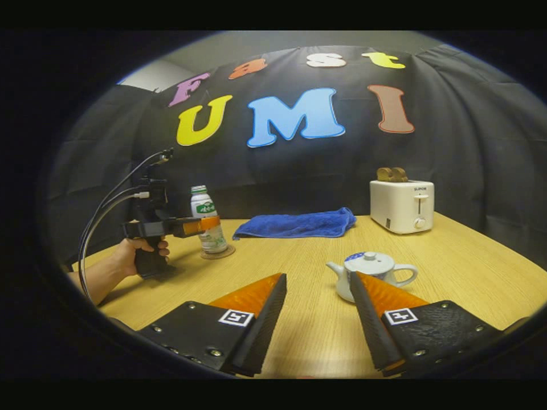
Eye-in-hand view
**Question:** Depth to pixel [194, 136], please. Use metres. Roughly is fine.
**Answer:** 0.74 metres

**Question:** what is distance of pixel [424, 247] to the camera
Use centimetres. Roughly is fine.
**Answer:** 27 centimetres

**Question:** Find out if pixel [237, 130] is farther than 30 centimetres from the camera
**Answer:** Yes

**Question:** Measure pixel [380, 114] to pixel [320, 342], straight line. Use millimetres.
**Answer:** 743 millimetres

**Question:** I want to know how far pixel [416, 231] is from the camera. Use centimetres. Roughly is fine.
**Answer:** 35 centimetres

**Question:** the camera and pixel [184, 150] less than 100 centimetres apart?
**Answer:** Yes

